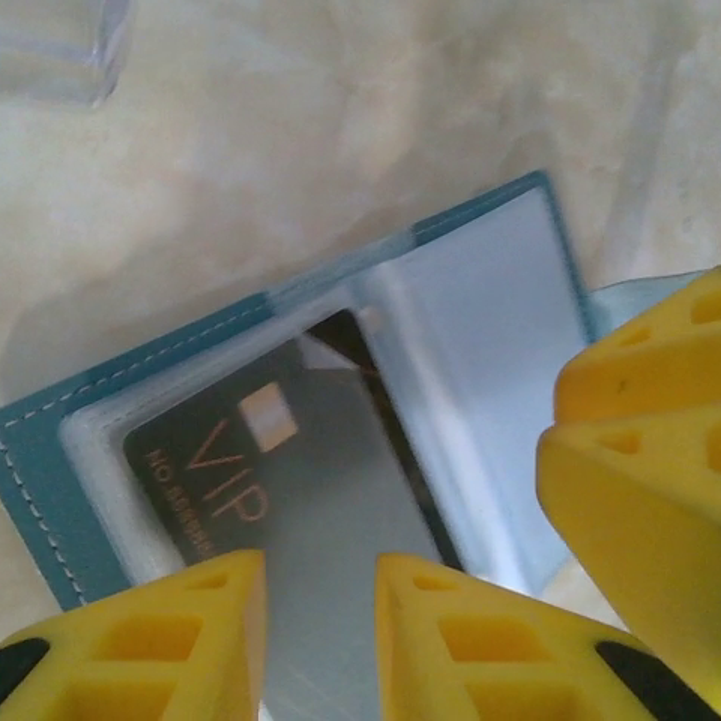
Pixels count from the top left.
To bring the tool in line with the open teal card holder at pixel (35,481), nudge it left.
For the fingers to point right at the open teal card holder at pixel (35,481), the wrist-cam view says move up.
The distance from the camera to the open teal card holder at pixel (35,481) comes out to 9.5 centimeters.
